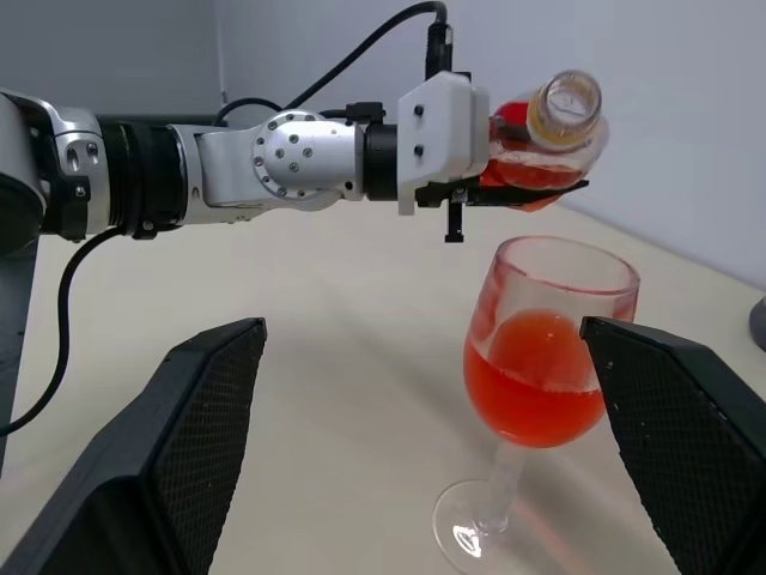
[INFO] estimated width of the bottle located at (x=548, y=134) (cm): 5.6
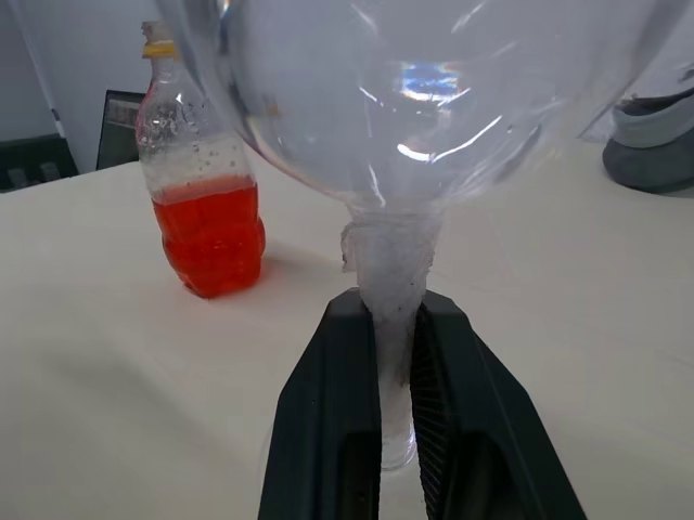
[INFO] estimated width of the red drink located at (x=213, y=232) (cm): 6.3
